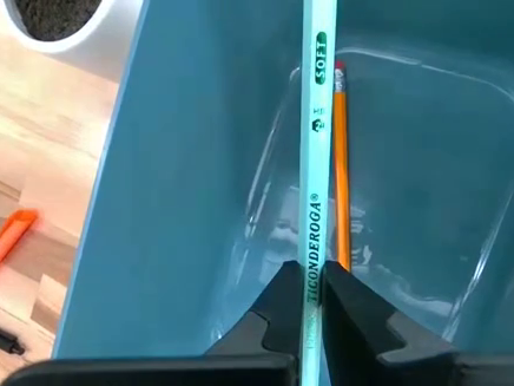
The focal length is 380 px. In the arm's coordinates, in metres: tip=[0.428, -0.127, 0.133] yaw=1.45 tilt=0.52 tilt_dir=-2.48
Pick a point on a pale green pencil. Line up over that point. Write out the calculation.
Pale green pencil: pixel (314, 177)
Going straight down, the gripper lands at: (379, 243)
Offset right in the picture ≈ 0.004 m
Offset up in the picture ≈ 0.028 m
Picture right, in the arm's axes = (cos(yaw), sin(yaw)) = (cos(1.45), sin(1.45)) = (0.121, 0.993)
Picture up, in the arm's axes = (-sin(yaw), cos(yaw)) = (-0.993, 0.121)
Move = offset right × picture right + offset up × picture up = 0.004 × (0.121, 0.993) + 0.028 × (-0.993, 0.121) = (-0.027, 0.007) m
New position = tip + move = (0.428, -0.127) + (-0.027, 0.007) = (0.401, -0.120) m
Length of the move = √((-0.027)² + 0.007²) = 0.028 m
Lined up before moving (within 0.02 m)? 0.028 ≥ 0.02, so no
